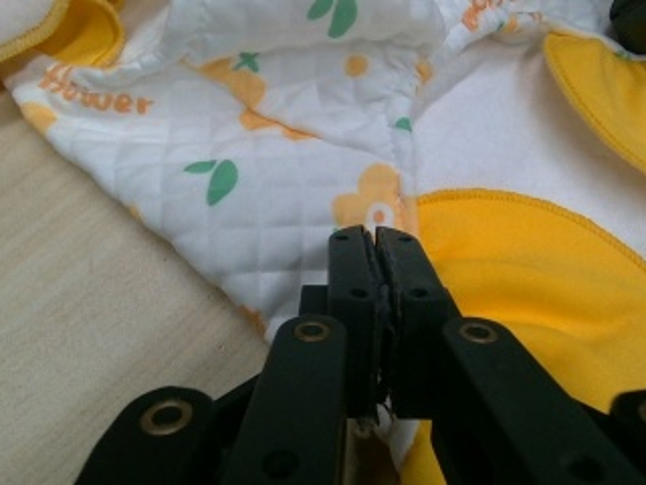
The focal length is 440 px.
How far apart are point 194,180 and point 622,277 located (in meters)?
0.105

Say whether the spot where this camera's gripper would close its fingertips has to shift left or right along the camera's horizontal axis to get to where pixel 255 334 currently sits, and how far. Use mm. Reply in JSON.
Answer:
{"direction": "left", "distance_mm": 27}

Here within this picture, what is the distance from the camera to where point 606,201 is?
124 mm

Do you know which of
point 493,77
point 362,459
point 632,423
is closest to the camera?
point 632,423

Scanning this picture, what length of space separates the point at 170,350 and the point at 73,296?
1.08 inches

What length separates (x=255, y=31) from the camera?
0.365 ft

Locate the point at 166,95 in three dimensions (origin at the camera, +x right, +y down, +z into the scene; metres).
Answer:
(-0.041, -0.038, 0.115)

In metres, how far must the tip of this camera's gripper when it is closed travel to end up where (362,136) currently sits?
0.035

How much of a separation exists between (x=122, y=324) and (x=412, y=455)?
7.2cm

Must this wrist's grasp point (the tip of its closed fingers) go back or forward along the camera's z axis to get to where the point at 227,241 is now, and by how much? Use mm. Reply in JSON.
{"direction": "back", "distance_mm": 18}

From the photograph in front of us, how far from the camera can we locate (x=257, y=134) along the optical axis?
0.111 metres

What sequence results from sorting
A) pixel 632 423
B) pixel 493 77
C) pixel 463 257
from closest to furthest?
pixel 632 423 → pixel 463 257 → pixel 493 77

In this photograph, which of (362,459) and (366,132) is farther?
(366,132)

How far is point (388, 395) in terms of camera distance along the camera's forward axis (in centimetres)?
7.9

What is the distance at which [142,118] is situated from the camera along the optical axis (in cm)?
11.2

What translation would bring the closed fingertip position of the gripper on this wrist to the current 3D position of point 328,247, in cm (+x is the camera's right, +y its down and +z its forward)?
(-1.1, -0.6, -2.2)

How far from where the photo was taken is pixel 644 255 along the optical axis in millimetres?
116

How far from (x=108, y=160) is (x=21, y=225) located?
0.105 feet

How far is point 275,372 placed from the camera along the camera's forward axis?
0.201 ft

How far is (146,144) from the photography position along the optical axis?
0.106 m

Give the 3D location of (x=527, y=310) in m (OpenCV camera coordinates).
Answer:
(0.047, 0.016, 0.099)

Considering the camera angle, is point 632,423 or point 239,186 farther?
point 239,186

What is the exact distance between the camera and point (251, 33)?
11.2 cm

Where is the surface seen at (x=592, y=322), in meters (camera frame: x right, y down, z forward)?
(0.062, 0.018, 0.099)

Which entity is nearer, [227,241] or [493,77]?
[227,241]

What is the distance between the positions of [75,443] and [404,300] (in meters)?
0.078
